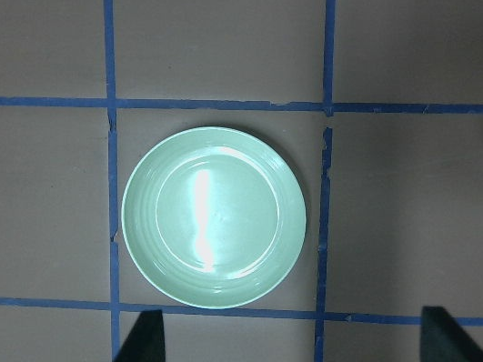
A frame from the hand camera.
Find the true width of the plate. Report lengths in meters. Return JSON.
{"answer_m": 0.206}

What's the z-distance of the plate from the camera in meters? Return JSON.
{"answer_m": 0.482}

